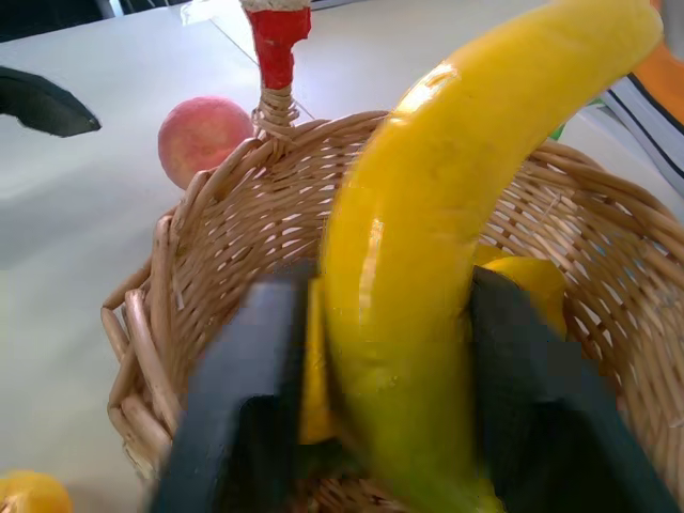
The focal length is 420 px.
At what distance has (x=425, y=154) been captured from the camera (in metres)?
0.076

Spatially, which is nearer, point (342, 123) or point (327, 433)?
point (327, 433)

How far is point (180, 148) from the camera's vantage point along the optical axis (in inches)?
10.65

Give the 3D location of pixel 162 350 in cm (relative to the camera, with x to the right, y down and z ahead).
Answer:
(-4.7, 2.5, 11.3)

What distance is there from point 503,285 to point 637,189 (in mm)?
126

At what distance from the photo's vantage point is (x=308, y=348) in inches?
2.72

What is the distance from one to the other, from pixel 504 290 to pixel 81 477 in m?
0.206

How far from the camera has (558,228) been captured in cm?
19.2

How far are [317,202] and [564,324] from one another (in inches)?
5.06

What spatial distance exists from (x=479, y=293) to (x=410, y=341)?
1.7 centimetres

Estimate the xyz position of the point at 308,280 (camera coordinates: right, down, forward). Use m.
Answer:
(-0.005, 0.005, 0.079)

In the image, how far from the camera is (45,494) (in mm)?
159

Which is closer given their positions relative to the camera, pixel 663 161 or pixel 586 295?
pixel 586 295

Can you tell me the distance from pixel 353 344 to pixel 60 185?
34.4 centimetres

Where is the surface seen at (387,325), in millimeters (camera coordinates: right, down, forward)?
(8, 12, 70)

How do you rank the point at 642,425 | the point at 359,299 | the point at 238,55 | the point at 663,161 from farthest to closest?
the point at 238,55
the point at 663,161
the point at 642,425
the point at 359,299

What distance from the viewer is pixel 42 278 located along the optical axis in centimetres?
26.5

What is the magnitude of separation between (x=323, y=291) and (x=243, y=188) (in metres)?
0.118

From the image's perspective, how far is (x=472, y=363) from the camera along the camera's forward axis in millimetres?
75

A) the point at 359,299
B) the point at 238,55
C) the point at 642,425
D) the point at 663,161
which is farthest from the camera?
the point at 238,55

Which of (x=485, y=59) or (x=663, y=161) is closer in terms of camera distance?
(x=485, y=59)

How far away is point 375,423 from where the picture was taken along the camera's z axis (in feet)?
0.232

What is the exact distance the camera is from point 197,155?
271mm
